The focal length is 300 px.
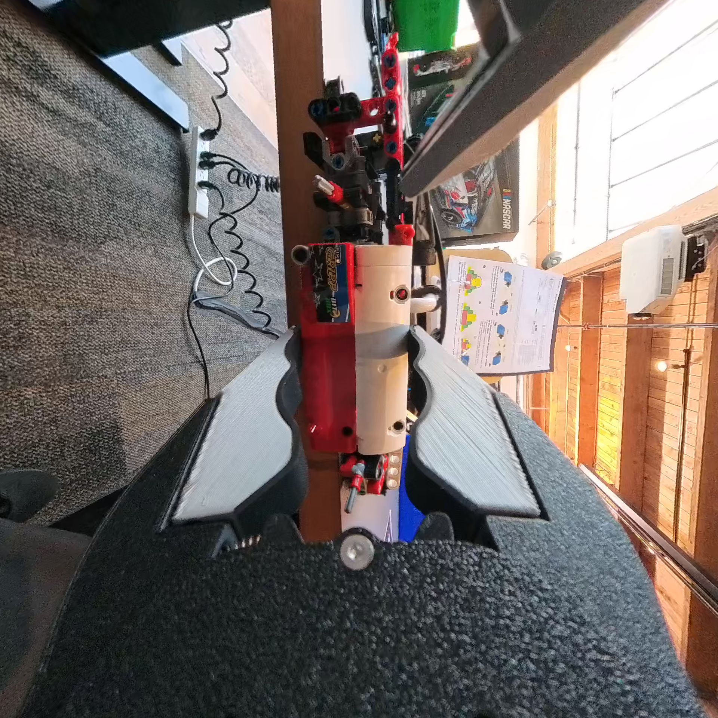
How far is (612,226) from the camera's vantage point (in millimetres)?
4794

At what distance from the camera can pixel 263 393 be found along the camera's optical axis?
9.3cm

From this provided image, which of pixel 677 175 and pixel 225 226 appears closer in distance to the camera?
pixel 225 226

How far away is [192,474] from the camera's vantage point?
2.69 inches

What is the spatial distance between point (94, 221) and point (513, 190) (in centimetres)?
96.7

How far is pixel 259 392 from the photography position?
0.093 meters

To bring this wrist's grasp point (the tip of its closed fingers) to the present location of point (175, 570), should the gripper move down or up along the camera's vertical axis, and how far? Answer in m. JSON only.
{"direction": "down", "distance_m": 0.051}

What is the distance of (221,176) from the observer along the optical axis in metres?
1.071

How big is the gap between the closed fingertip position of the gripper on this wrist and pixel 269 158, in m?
1.598

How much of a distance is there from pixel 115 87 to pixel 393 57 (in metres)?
0.997

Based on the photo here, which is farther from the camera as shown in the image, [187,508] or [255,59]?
[255,59]

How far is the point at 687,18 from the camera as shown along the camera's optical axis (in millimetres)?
4000

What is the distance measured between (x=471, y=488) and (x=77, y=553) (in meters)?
0.247

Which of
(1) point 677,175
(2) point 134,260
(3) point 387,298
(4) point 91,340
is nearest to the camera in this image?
(3) point 387,298

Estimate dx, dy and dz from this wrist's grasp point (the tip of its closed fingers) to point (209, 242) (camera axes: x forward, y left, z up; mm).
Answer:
(872, 508, 384)

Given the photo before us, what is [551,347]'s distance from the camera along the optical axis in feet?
3.006

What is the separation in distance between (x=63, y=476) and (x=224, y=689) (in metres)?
0.853

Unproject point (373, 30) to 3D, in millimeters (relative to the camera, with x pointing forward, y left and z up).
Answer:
(287, -13, 313)

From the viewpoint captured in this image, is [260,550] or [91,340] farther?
[91,340]

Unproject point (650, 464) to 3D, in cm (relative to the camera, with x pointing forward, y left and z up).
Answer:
(394.8, -382.0, -138.0)

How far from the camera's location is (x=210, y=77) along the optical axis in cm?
103.1

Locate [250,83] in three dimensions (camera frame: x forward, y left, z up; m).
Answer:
(1.260, 0.454, 1.152)

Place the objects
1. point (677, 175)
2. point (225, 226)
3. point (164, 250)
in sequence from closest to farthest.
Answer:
point (164, 250) → point (225, 226) → point (677, 175)

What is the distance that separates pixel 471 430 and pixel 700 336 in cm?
470.6

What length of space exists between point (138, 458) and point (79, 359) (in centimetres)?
28.6

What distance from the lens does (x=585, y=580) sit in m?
0.052

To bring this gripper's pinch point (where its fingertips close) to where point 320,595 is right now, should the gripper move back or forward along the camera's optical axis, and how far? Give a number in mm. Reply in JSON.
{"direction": "back", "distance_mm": 106}
